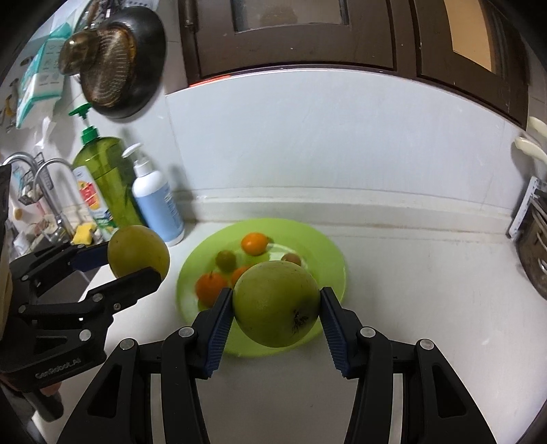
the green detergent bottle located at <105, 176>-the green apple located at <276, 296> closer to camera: The green apple.
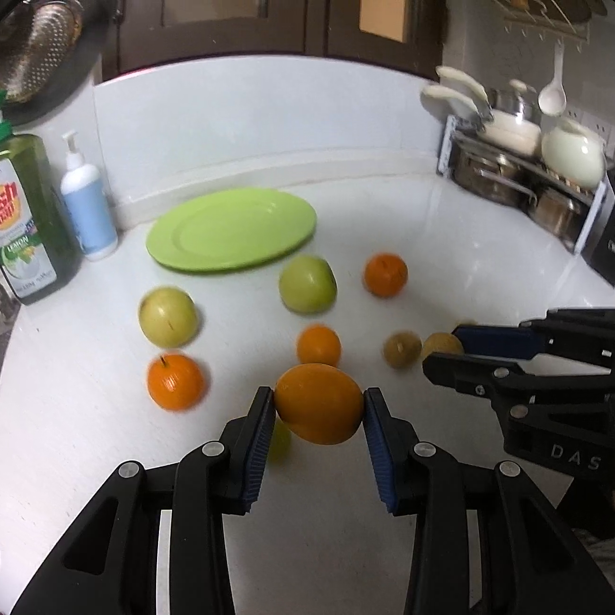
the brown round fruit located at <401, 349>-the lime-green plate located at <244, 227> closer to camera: The brown round fruit.
